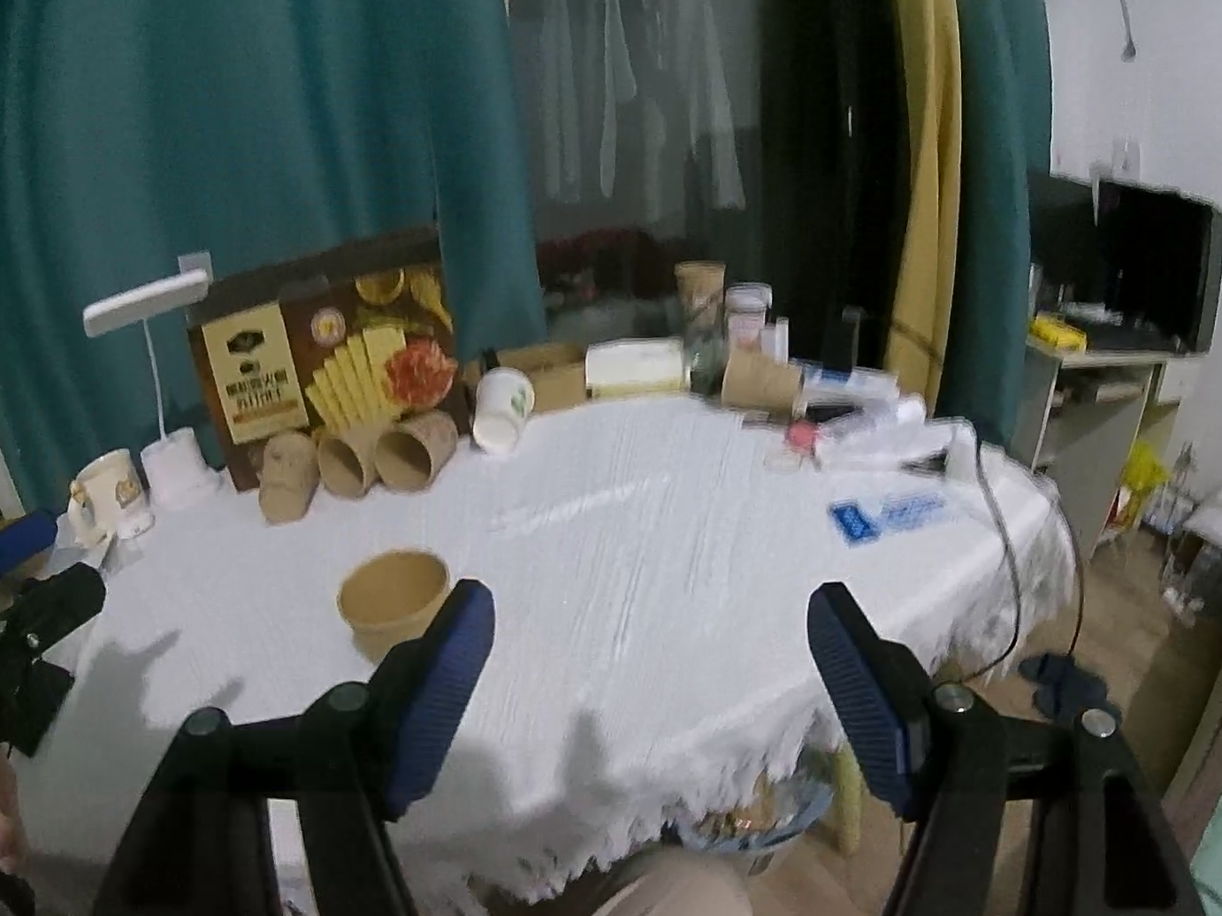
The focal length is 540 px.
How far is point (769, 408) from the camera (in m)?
0.629
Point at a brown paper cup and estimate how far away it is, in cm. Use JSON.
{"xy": [410, 452], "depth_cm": 56.7}
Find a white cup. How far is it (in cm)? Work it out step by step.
Position in the image: (504, 392)
Edge pixels: (476, 408), (530, 414)
Size in the image = √((530 − 476)² + (414 − 408)²) = 54 px
Real size ≈ 6.3 cm
Depth = focal length × real size / size in the image = 540 × 6.3 / 54 = 63.0 cm
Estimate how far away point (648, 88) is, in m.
1.253
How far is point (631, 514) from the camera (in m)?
0.481
